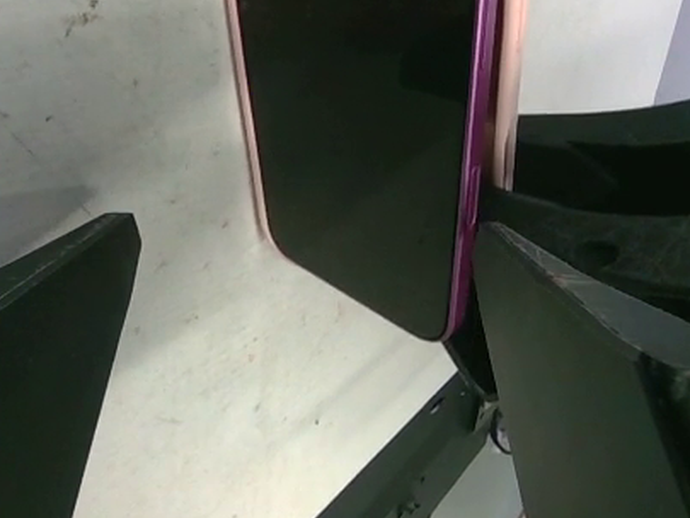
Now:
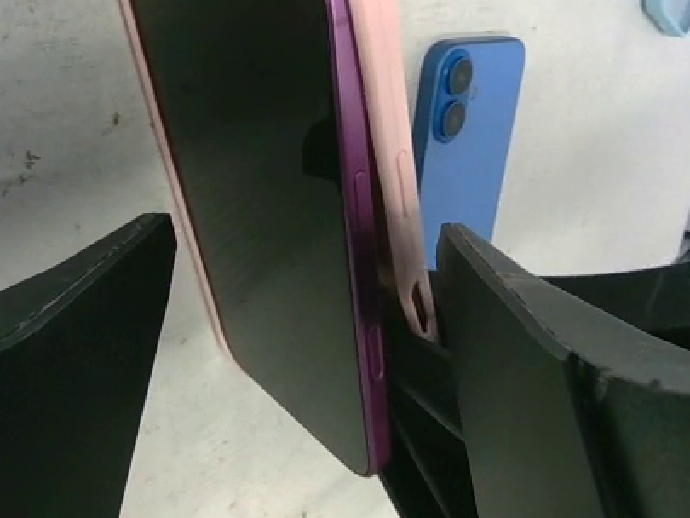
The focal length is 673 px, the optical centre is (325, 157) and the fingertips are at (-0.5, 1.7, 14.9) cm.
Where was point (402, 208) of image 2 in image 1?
[516, 42]
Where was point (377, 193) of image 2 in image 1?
[499, 17]
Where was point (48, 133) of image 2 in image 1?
out of view
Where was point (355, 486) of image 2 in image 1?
[360, 396]
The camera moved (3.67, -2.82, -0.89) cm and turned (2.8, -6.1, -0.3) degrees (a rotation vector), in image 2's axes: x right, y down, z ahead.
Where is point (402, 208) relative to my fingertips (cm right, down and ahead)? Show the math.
Match in image 1: (516, 42)
Lens distortion: small
Without the rotation = (516, 42) rotated by (-2.8, 6.1, 0.3) degrees = (595, 73)
Shift in x = 595 - 402 = 193 px
Pixels from centre = 595 - 325 = 270 px
Depth = (focal length * move right - pixels from centre * move ahead) / shift = (673 * 3.67 - 270 * (-0.89)) / 193 = (2469.91 - (-240.3)) / 193 = 2710.21 / 193 = 14.0 cm
Right of the camera = (x - centre x) * depth / focal length = (402 - 325) * 14.0 / 673 = 1.6 cm
Down from the camera = (y - centre y) * depth / focal length = (208 - 157) * 14.0 / 673 = 1.1 cm
From the fingertips = (right, down, depth) - fingertips = (1.6, 1.1, 14.0) - (-0.5, 1.7, 14.9) = (2.1, -0.6, -0.9) cm
Between the fingers? maybe
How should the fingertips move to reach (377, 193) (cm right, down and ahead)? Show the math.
Match in image 1: (499, 17)
Lens distortion: small
Without the rotation = (499, 17) rotated by (-2.8, 6.1, 0.3) degrees = (577, 48)
Shift in x = 577 - 377 = 200 px
Pixels from centre = 577 - 325 = 252 px
Depth = (focal length * move right - pixels from centre * move ahead) / shift = (673 * 3.67 - 252 * (-0.89)) / 200 = (2469.91 - (-224.28)) / 200 = 2694.19 / 200 = 13.5 cm
Right of the camera = (x - centre x) * depth / focal length = (377 - 325) * 13.5 / 673 = 1.0 cm
Down from the camera = (y - centre y) * depth / focal length = (193 - 157) * 13.5 / 673 = 0.7 cm
From the fingertips = (right, down, depth) - fingertips = (1.0, 0.7, 13.5) - (-0.5, 1.7, 14.9) = (1.5, -1.0, -1.4) cm
Between the fingers? no
